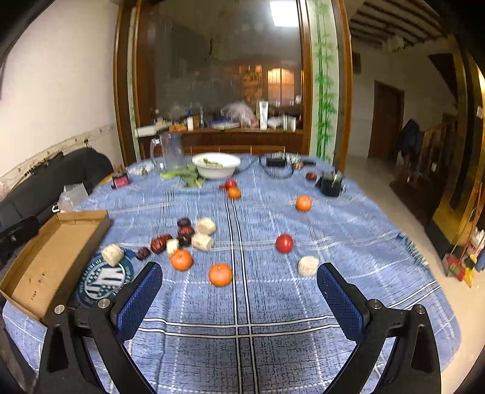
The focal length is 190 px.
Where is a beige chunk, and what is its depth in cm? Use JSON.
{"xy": [201, 241], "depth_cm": 29.8}
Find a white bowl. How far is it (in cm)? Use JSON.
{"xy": [206, 171], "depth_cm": 53.5}
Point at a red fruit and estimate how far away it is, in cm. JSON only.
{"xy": [285, 242], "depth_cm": 28.9}
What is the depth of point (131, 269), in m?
0.261
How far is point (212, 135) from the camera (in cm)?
106.8
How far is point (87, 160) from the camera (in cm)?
101.1
